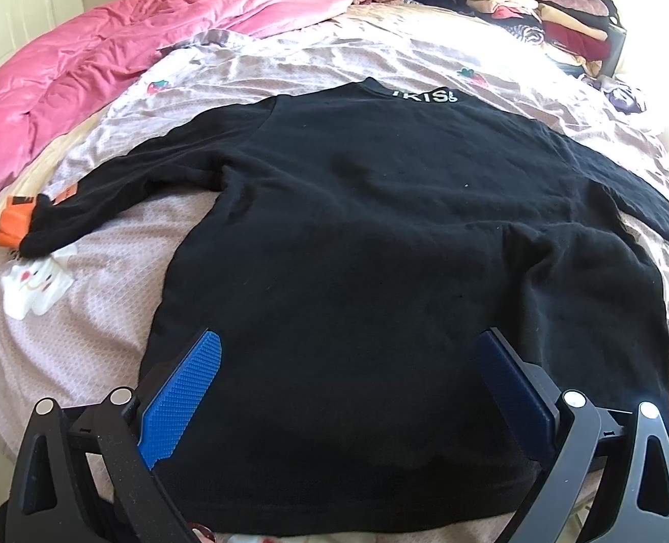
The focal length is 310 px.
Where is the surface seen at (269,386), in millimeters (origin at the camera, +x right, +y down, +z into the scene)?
(-35, 63, 160)

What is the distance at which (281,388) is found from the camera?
16.0 centimetres

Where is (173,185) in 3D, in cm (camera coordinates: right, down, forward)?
(-15.2, -7.8, 25.9)

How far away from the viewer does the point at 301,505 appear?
128 millimetres

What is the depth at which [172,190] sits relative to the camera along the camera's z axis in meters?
0.256

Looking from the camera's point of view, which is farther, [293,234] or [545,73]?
[545,73]

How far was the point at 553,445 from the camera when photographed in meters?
0.055

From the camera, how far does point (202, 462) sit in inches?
5.25

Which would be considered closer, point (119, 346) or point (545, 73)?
point (119, 346)

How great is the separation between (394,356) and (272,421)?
7.6cm

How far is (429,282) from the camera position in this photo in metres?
0.194

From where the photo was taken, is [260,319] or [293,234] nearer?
[260,319]

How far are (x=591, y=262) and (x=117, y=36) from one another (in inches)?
38.97

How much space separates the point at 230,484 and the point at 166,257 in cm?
15.8

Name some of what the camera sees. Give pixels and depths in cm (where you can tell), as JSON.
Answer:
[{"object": "black long-sleeved sweater", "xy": [372, 237], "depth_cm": 20.8}, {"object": "pink quilt", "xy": [67, 90]}]

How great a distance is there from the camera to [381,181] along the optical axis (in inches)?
10.31

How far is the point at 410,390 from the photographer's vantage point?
0.161 m

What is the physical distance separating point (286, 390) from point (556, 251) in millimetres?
207
